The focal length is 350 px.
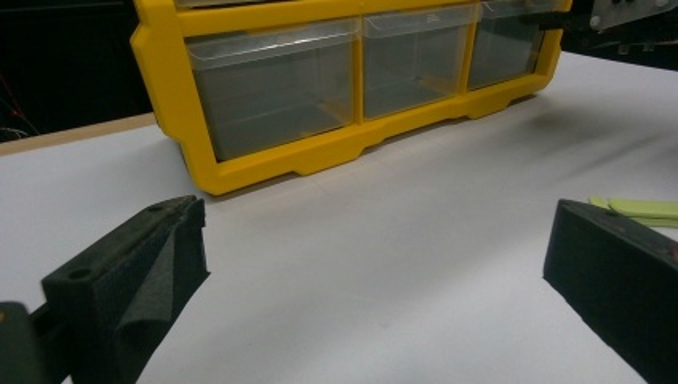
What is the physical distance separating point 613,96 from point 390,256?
0.375 meters

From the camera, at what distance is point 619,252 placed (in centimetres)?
7.0

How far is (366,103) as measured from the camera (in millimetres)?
286

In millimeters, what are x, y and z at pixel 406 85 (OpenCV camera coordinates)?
(59, -93, 301)

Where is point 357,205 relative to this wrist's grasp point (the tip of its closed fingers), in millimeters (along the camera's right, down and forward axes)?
(3, 2, 129)

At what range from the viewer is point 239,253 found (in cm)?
20.6

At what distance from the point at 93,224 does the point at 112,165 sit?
0.289 ft

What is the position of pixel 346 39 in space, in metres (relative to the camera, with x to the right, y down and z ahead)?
(0.005, -0.106, 0.240)

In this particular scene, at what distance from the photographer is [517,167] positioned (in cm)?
27.7

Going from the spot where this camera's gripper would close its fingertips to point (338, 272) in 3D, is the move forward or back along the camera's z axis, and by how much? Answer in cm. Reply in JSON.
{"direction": "forward", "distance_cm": 7.8}

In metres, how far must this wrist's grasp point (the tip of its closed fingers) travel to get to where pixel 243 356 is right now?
0.091

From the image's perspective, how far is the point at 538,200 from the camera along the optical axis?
0.789 ft

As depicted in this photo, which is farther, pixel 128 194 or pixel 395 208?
pixel 128 194

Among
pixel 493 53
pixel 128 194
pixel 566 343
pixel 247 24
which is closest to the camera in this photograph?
pixel 566 343

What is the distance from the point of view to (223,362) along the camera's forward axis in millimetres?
150

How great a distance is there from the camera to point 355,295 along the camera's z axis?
178mm

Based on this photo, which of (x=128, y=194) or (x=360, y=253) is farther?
(x=128, y=194)

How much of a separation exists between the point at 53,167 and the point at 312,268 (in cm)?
26.5

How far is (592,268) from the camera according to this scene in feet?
0.250

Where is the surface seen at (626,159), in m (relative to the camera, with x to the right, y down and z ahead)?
(0.235, -0.027, 0.282)

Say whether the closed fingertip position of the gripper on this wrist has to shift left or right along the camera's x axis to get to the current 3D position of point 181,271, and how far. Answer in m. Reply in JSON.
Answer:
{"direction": "left", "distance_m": 0.047}

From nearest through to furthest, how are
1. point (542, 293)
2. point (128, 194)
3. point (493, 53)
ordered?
1. point (542, 293)
2. point (128, 194)
3. point (493, 53)

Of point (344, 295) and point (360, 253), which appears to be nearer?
point (344, 295)

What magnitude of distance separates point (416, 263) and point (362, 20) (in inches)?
6.68

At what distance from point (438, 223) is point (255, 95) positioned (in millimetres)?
148

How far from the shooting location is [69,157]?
31.5 cm

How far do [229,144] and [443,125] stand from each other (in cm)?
21.1
